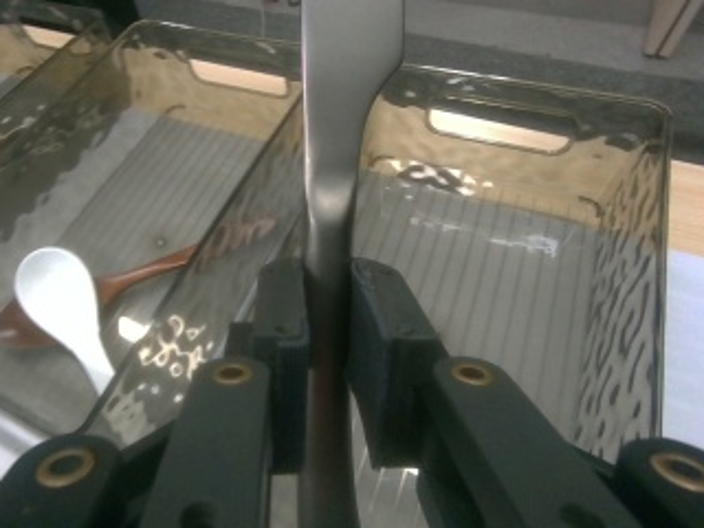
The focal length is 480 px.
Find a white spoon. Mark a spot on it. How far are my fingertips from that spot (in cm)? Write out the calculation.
Where the fingertips would meet: pixel (320, 292), depth ~ 11.2 cm
White spoon: pixel (56, 291), depth ~ 28.4 cm
Forward = object depth - fingertip depth = 28.4 - 11.2 = 17.2 cm
Right of the fingertips ~ -14.4 cm
Down from the fingertips ~ 1.0 cm
Straight-line distance = sqrt(forward**2 + right**2 + down**2) = sqrt(17.2**2 + (-14.4)**2 + 1.0**2) = 22.5 cm
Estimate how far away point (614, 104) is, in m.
0.25
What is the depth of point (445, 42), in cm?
146.3
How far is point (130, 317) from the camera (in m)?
0.30
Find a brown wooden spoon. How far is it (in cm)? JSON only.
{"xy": [20, 335], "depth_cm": 28.0}
